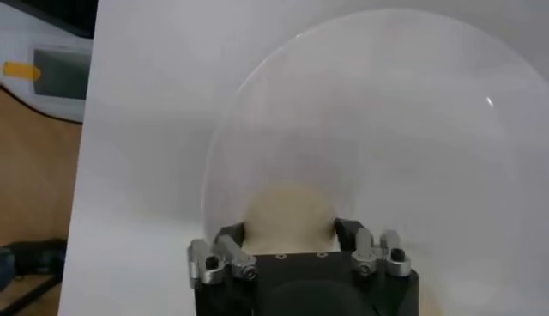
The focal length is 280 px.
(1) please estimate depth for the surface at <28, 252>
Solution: Roughly 90.8 cm
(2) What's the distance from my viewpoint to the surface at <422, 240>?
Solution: Roughly 25.0 cm
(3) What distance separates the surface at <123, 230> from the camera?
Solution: Roughly 24.5 cm
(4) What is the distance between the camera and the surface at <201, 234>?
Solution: Roughly 24.7 cm
